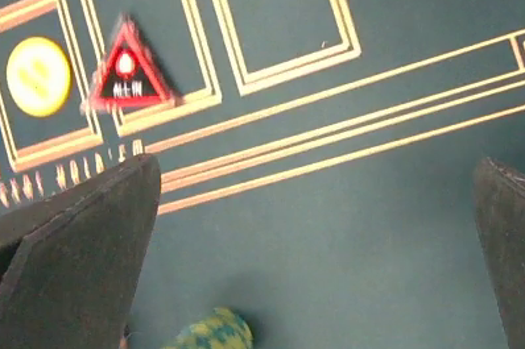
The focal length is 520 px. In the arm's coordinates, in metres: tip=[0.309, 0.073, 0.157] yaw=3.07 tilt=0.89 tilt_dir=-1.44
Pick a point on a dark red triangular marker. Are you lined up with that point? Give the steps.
Dark red triangular marker: pixel (127, 80)
Going straight down, the gripper lands at: (385, 133)
Gap right in the image ≈ -0.166 m
Gap up in the image ≈ 0.032 m
Image right, in the arm's axes = (cos(yaw), sin(yaw)) = (cos(3.07), sin(3.07)) = (-0.997, 0.072)
Image up, in the arm's axes = (-sin(yaw), cos(yaw)) = (-0.072, -0.997)
Move = gap right × image right + gap up × image up = -0.166 × (-0.997, 0.072) + 0.032 × (-0.072, -0.997) = (0.163, -0.044) m
Goal = tip + move = (0.309, 0.073) + (0.163, -0.044) = (0.472, 0.029) m
Length of the move = √(0.163² + (-0.044)²) = 0.169 m
Lined up (within 0.02 m)? 0.169 ≥ 0.02, so no
